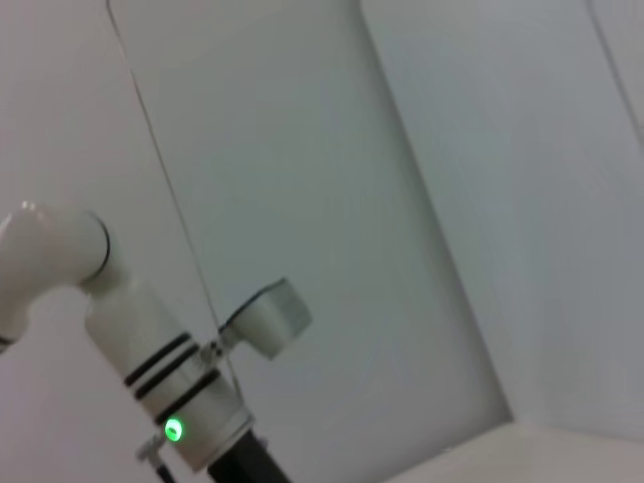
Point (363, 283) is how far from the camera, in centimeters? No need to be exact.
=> 95 cm
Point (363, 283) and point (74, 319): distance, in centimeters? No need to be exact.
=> 42 cm
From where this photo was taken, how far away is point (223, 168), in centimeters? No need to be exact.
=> 90 cm
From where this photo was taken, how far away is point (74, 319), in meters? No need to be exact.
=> 0.82 m
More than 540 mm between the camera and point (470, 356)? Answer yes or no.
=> yes
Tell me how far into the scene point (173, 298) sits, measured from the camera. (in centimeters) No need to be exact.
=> 86 cm
